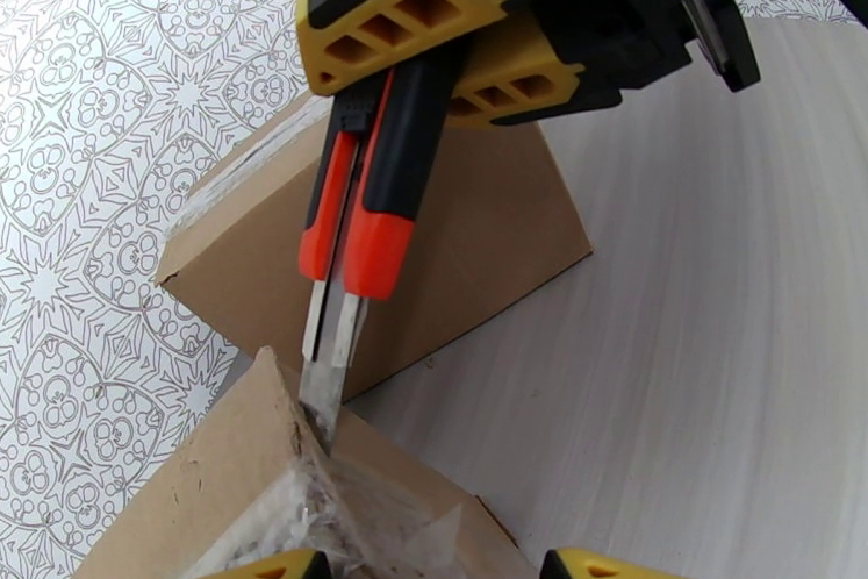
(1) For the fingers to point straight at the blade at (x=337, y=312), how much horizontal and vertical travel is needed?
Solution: left: 25 millimeters, then up: 35 millimeters
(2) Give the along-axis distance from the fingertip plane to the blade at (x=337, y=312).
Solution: 50 millimeters
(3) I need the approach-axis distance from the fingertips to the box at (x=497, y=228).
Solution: 218 millimeters
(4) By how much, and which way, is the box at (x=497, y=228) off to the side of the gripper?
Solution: right: 37 millimeters
